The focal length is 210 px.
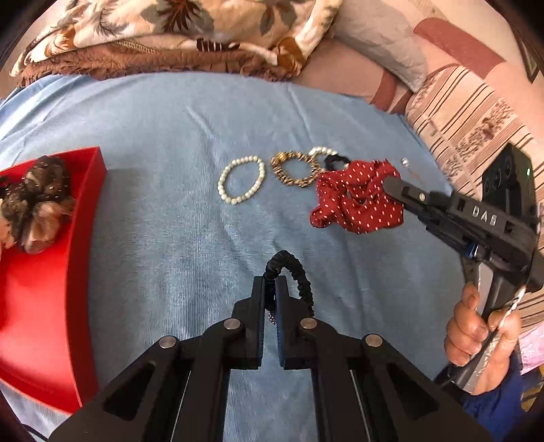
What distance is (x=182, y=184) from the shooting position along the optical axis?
0.193 meters

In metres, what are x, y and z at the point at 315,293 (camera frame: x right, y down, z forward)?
(0.042, 0.060, 0.184)

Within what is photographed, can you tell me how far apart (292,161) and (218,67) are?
29.1 centimetres

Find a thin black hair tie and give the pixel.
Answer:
(295, 272)

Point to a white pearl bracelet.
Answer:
(241, 184)

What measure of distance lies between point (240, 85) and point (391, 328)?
0.444m

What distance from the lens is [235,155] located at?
0.231 meters

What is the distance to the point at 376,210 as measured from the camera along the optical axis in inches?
6.56

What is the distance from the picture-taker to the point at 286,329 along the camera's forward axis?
0.250 feet

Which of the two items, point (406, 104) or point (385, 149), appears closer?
point (385, 149)

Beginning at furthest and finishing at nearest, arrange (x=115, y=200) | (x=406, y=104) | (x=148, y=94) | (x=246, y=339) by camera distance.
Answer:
1. (x=406, y=104)
2. (x=148, y=94)
3. (x=115, y=200)
4. (x=246, y=339)

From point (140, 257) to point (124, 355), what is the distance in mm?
83

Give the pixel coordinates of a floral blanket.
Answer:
[170,34]

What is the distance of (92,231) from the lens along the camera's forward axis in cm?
14.0

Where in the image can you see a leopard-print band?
[296, 170]

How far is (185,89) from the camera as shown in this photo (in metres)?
0.270

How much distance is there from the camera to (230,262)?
6.84 inches

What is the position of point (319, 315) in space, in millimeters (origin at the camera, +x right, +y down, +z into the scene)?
(45, 79, 174)

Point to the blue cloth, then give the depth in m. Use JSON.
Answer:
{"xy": [170, 238], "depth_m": 0.166}

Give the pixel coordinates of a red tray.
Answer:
(41, 306)

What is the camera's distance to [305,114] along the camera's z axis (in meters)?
0.324

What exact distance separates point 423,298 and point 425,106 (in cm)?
56.5

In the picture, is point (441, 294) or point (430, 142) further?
point (430, 142)
